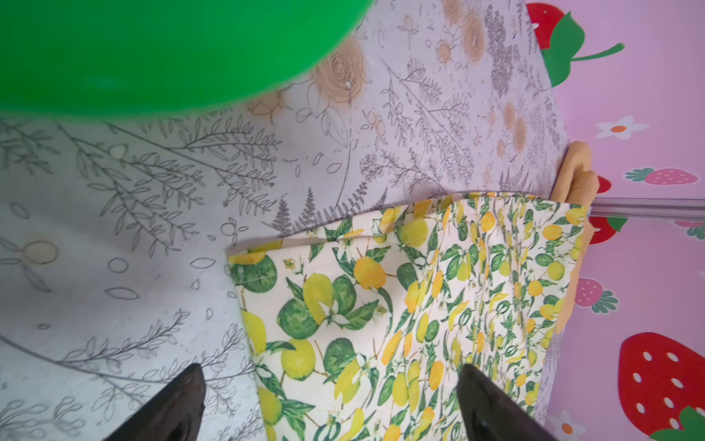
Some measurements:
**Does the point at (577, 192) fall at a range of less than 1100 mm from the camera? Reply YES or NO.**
YES

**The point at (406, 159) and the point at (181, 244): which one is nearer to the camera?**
the point at (181, 244)

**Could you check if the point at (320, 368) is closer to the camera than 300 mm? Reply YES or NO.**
YES

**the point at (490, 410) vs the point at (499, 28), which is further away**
the point at (499, 28)

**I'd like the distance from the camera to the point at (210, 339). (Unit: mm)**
around 128 mm

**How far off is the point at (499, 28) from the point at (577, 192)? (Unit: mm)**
around 301 mm

